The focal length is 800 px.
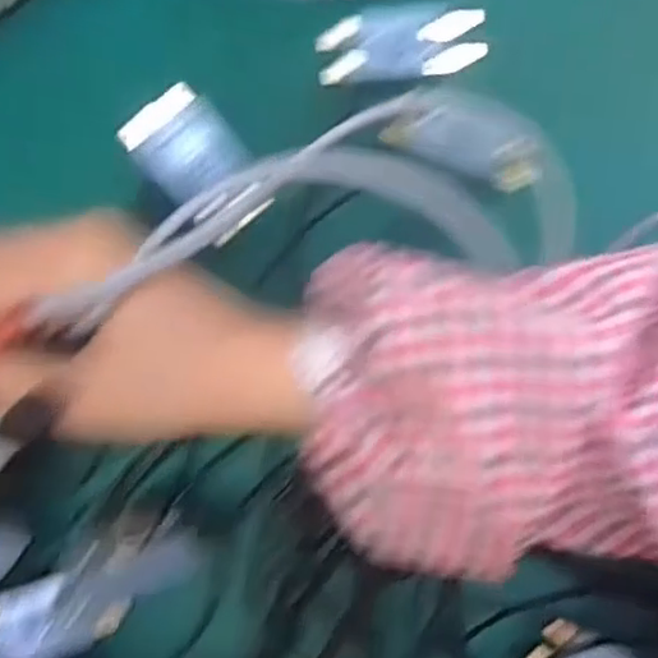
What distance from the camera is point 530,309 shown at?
0.26 metres

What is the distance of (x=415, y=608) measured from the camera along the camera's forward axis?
1.154 ft

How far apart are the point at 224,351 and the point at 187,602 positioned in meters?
0.14

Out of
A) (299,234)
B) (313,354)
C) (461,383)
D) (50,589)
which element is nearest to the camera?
(461,383)

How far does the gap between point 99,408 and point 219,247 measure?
5.42 inches

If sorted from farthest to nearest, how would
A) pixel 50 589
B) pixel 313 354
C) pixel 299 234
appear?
pixel 299 234 > pixel 50 589 > pixel 313 354

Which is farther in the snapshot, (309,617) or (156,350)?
(309,617)

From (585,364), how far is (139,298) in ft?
0.47

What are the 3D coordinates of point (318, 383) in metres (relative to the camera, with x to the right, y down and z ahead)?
(-0.003, 0.020, 0.284)

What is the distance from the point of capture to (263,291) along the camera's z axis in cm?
39.5

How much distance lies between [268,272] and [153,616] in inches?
6.41

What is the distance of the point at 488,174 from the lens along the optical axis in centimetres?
36.0

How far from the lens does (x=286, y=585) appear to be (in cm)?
35.4

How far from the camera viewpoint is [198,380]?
0.910 feet

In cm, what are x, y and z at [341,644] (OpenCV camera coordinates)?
(0.6, 14.0, 35.4)

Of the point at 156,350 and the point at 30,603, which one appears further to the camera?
the point at 30,603

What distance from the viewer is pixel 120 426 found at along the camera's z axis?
27.1 cm

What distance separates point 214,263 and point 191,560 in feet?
0.45

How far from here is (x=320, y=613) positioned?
0.35m

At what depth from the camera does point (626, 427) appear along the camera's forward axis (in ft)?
0.85

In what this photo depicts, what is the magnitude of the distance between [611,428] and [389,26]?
0.22 m

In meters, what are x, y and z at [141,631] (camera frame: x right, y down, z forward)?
(-0.080, 0.131, 0.357)

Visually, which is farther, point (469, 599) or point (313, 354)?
point (469, 599)
